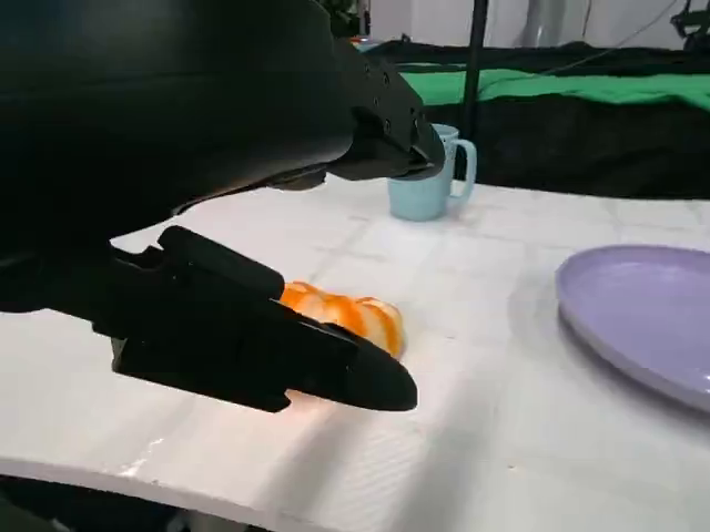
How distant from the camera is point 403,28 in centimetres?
192.9

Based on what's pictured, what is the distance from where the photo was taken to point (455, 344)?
309mm

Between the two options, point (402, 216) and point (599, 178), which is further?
point (599, 178)

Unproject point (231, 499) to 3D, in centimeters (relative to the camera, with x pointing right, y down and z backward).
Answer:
(-6.1, 11.0, -20.5)

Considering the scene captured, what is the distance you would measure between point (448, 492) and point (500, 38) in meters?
1.681

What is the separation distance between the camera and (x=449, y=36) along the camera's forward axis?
1840 millimetres

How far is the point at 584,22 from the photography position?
68.95 inches

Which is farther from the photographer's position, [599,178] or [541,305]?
[599,178]

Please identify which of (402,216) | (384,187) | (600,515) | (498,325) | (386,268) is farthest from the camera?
(384,187)

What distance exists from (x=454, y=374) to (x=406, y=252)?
176 millimetres

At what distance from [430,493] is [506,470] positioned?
0.042 meters

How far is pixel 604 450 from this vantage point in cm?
22.8

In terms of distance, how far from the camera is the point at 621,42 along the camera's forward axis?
172.1cm

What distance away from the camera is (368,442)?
0.769ft

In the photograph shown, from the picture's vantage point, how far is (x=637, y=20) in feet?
5.484

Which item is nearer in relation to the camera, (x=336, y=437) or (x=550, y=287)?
(x=336, y=437)

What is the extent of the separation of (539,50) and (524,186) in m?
0.526

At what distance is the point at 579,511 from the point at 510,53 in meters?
1.109

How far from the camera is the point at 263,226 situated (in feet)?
1.601

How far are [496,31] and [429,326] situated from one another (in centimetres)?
156.6

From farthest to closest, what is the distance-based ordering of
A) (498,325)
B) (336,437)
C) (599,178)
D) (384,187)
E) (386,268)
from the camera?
(599,178) > (384,187) > (386,268) > (498,325) > (336,437)

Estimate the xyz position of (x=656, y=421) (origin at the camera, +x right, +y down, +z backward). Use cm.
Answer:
(16.7, 8.7, -24.4)

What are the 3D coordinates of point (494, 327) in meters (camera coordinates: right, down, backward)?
(0.099, 0.045, -0.325)
